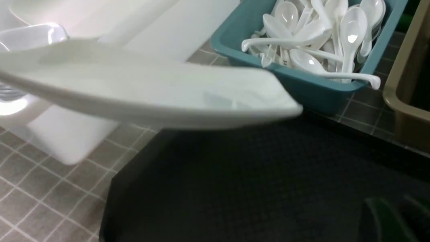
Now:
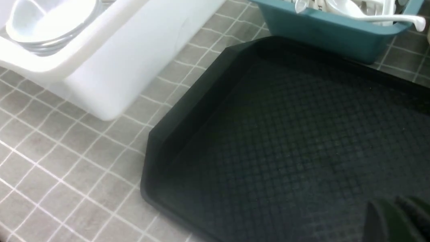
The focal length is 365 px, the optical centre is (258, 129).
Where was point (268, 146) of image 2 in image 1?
[233, 194]
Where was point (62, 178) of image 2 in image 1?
[17, 225]
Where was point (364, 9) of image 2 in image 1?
[326, 66]
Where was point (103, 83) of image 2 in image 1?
[67, 128]
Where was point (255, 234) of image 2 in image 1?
out of view
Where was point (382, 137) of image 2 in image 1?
[343, 187]
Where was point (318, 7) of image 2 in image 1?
[283, 62]
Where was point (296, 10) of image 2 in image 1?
[263, 65]
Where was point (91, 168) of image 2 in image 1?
[49, 214]
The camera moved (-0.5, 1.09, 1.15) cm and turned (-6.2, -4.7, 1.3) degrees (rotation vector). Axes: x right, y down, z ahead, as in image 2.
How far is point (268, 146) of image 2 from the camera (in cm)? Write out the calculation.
Match in image 1: (233, 194)
Lens distortion: small
With the camera's turn undone = (233, 194) rotated by (6.2, 4.7, -1.3) degrees = (264, 154)
Disparity in y = 154 − 146 = 8 px, too small to triangulate
Depth ≈ 46.1 cm
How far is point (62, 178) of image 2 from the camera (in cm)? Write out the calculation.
Match in image 1: (17, 225)
Lens distortion: small
With the camera's turn undone = (17, 225) rotated by (6.2, 4.7, -1.3) degrees = (64, 185)
Disparity in y = 185 − 178 = 7 px, too small to triangulate
Depth ≈ 47.6 cm
